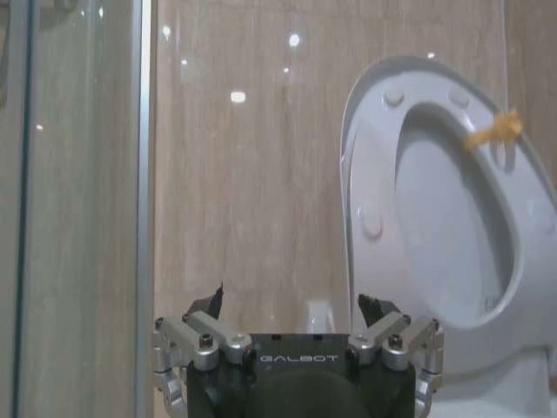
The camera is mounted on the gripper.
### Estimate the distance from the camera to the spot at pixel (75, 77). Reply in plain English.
It's roughly 71.0 cm from the lens.

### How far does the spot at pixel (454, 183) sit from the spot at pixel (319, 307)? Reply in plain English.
My estimate is 32.2 cm.

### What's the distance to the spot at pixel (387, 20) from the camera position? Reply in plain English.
87.5 cm.

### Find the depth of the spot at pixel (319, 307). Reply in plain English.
60.8 cm or so.

